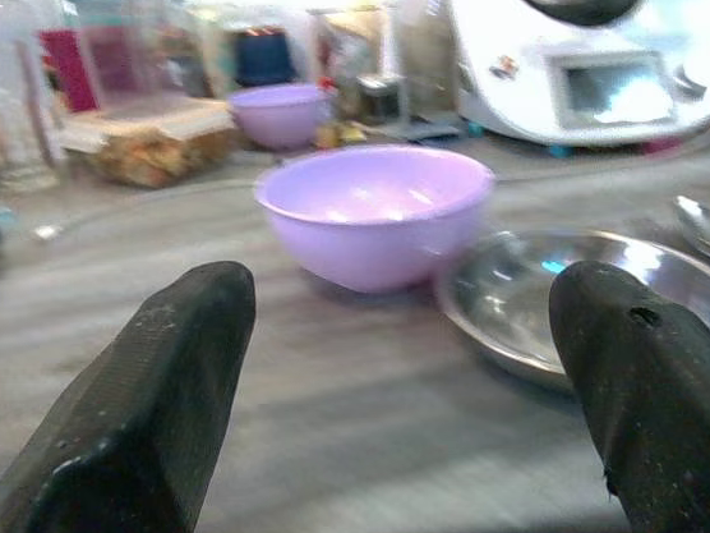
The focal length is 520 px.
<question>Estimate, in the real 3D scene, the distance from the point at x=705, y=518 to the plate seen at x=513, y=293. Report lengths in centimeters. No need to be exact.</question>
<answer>23 centimeters</answer>
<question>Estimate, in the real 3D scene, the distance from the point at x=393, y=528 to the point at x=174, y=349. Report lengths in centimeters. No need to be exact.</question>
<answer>16 centimeters</answer>
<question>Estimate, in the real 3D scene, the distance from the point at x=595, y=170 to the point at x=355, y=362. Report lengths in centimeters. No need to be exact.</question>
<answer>39 centimeters</answer>
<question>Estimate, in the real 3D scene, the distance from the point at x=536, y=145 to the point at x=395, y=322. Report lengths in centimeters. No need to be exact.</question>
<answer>41 centimeters</answer>
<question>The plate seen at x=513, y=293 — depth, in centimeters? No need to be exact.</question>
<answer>29 centimeters</answer>
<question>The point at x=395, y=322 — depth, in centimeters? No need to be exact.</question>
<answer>29 centimeters</answer>
